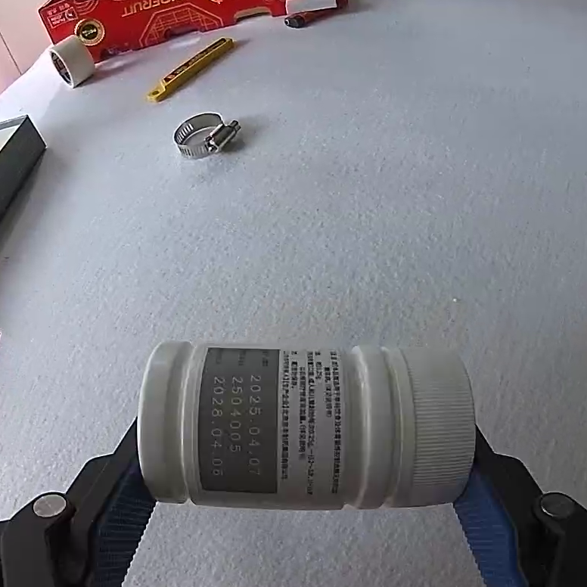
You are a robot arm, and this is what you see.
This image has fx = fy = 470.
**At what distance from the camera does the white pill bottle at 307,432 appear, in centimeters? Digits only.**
8.8

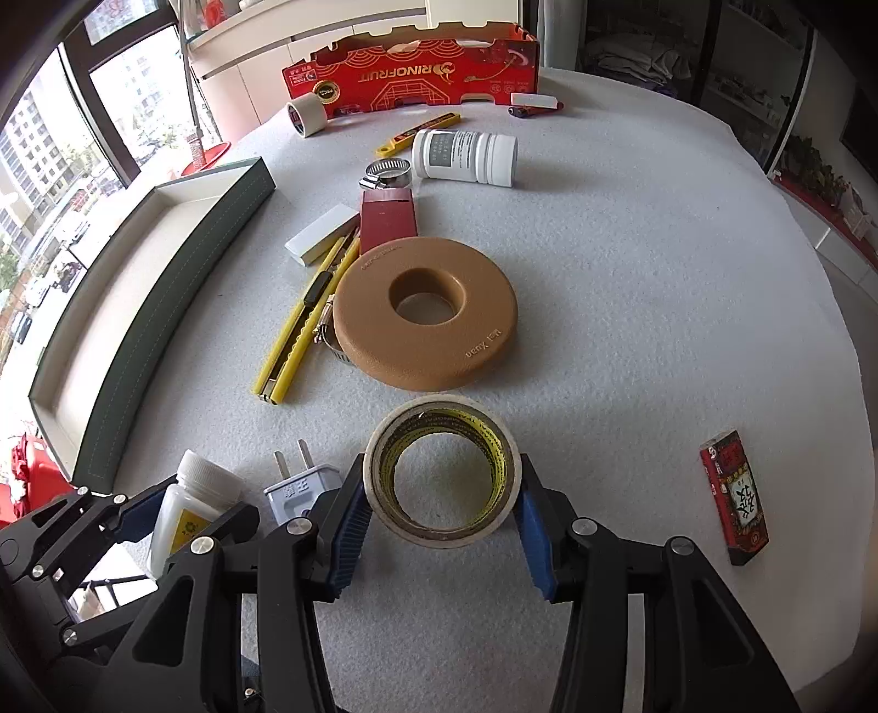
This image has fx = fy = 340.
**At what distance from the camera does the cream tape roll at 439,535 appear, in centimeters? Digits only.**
8.9

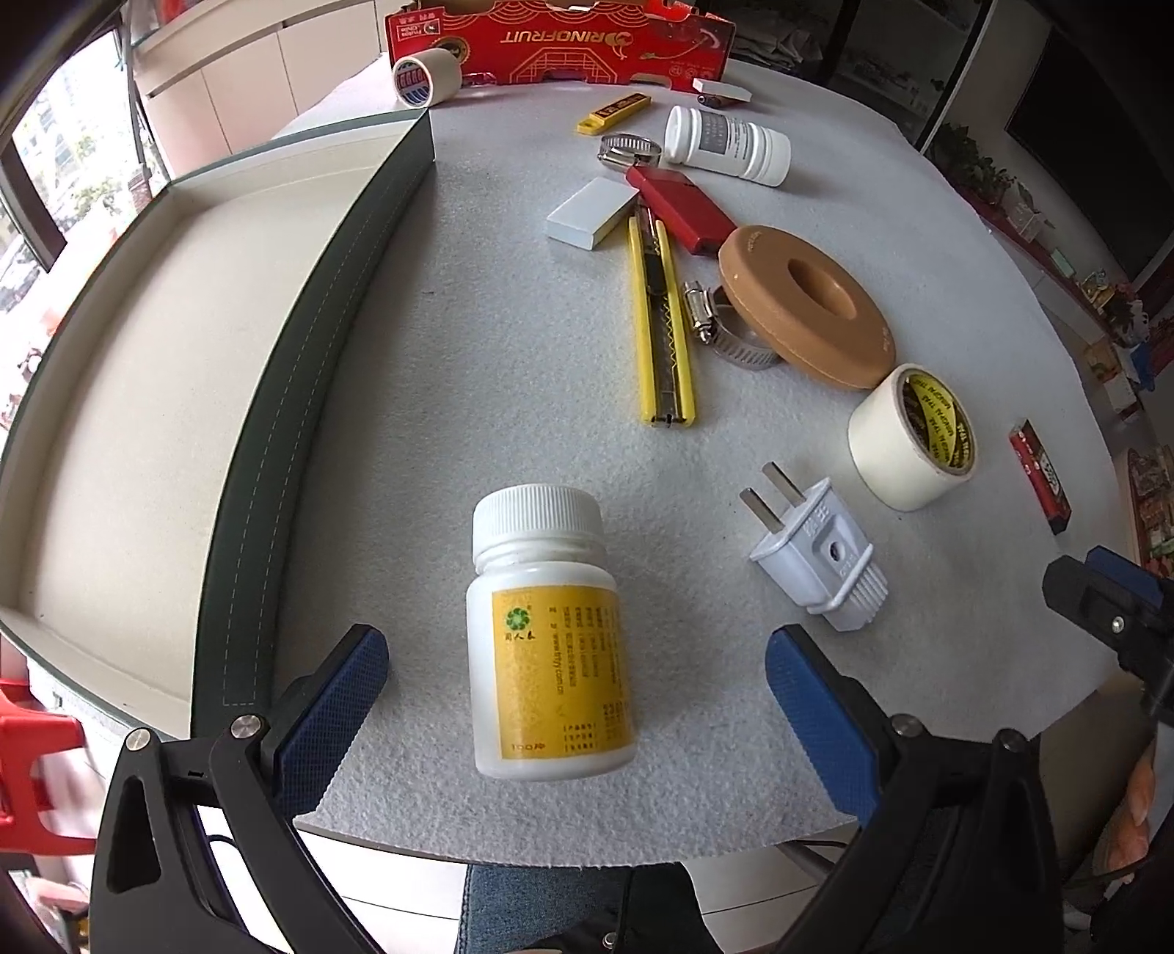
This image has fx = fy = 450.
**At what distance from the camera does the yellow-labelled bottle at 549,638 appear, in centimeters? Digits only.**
8.2

